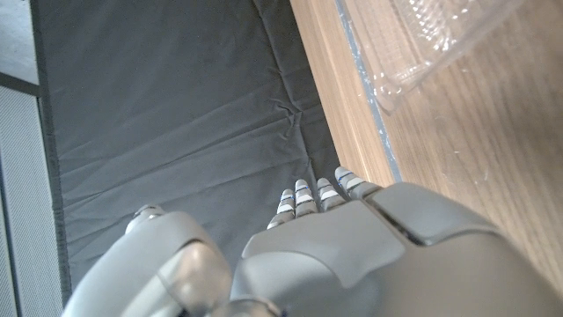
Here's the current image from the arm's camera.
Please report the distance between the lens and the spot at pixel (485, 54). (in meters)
About 0.105 meters
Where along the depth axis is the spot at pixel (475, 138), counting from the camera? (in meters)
About 0.124 meters
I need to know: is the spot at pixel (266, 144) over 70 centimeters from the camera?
No
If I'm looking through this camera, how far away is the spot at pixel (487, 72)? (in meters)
About 0.106 meters
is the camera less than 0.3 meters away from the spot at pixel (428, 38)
Yes
